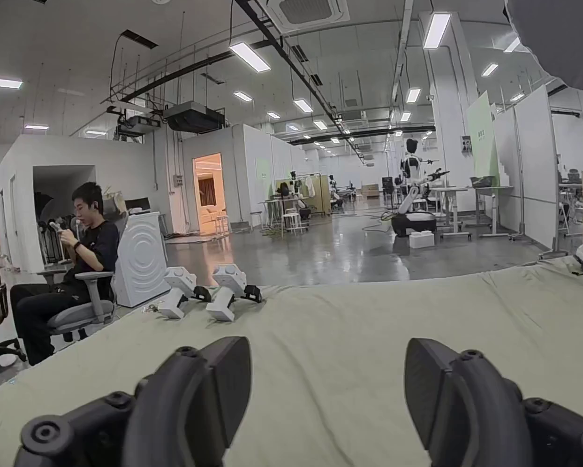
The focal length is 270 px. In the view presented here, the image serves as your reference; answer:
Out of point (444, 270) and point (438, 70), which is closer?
point (444, 270)

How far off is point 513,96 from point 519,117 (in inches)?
178.67

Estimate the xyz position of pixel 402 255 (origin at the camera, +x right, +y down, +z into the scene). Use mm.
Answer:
(1336, 276, 3034)

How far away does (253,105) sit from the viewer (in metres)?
7.354

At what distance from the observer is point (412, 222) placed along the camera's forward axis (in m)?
3.691

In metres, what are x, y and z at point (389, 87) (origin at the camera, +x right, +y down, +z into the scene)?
(2.830, -4.390, 6.793)

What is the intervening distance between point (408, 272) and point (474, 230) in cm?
207.2

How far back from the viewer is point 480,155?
3299mm

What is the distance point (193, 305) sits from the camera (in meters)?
0.998

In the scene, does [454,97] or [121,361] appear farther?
[454,97]

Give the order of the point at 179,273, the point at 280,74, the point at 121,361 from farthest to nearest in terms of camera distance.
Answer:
the point at 280,74 > the point at 179,273 > the point at 121,361

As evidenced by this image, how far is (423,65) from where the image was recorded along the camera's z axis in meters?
5.286

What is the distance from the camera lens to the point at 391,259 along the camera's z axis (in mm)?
2982

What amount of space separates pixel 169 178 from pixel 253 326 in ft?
24.185

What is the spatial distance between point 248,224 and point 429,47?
235.92 inches

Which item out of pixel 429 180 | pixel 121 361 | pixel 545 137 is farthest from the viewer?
pixel 429 180

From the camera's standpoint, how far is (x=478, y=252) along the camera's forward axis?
2551 mm

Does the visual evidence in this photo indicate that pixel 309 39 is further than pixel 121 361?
Yes

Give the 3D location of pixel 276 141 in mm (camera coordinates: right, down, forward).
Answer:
(-510, -2753, 7716)

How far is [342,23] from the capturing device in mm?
4924

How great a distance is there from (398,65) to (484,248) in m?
5.471

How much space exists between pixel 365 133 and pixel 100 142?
23.454 feet

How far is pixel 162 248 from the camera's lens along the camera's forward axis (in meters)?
2.580
